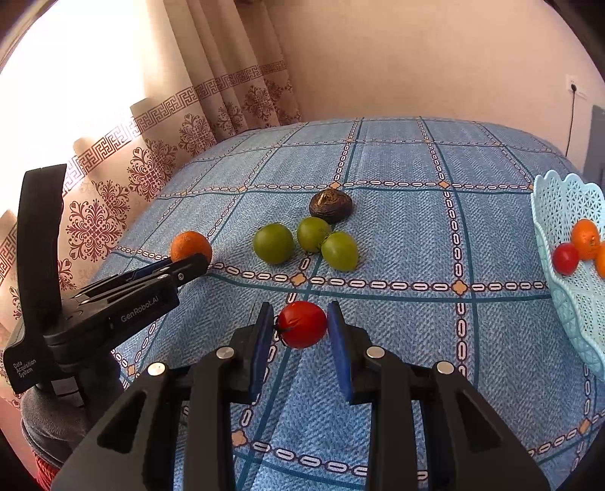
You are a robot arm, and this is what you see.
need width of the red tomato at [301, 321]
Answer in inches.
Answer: I'd put it at 1.0 inches.
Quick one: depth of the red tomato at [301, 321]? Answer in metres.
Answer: 0.107 metres or so.
